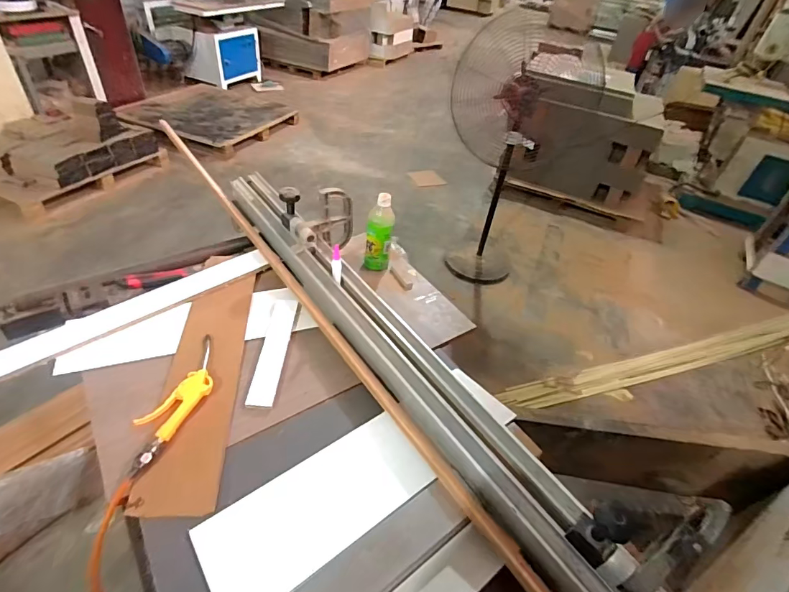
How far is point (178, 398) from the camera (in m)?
0.721
